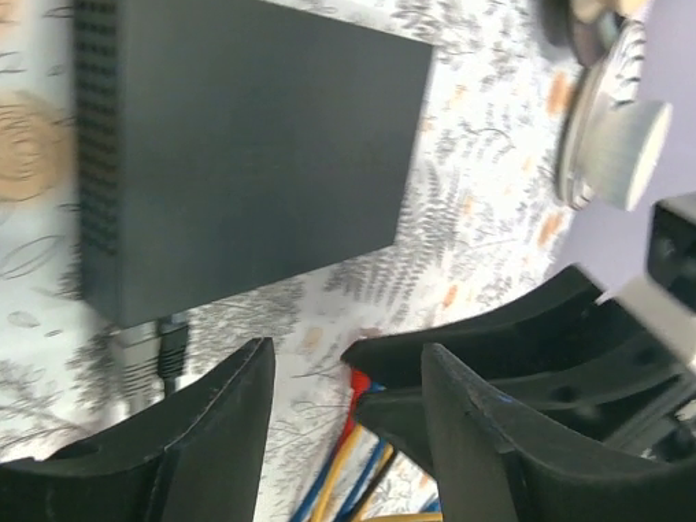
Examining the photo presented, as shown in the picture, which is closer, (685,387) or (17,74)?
(17,74)

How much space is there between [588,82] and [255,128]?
1.490 ft

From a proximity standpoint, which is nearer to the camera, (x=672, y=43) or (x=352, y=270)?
(x=352, y=270)

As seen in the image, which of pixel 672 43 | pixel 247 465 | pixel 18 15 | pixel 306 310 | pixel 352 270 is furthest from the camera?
pixel 672 43

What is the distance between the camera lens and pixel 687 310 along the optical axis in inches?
8.64

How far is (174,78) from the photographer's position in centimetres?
15.0

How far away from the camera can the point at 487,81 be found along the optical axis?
0.37 m

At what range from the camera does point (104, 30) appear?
139 mm

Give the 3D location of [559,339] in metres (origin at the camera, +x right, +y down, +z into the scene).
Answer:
(0.099, 0.037, 0.249)

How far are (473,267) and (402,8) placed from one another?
255 mm

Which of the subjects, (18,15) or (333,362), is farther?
(333,362)

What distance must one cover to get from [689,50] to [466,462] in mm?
760

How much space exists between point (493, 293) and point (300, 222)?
0.37m

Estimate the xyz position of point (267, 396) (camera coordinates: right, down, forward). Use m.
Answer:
(-0.021, 0.036, 0.140)

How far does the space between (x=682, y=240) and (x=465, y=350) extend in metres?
0.10

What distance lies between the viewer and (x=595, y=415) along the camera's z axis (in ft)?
0.65

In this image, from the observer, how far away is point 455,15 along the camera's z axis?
1.008 feet

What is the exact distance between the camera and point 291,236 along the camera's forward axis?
0.699 feet

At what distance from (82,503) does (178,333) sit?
0.502ft

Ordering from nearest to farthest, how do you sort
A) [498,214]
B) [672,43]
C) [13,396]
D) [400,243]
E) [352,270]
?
[13,396] → [352,270] → [400,243] → [498,214] → [672,43]

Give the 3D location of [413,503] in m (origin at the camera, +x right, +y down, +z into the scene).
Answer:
(0.070, 0.262, 0.566)

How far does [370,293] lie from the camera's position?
0.34 meters

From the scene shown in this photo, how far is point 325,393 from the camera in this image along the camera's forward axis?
33.1 centimetres
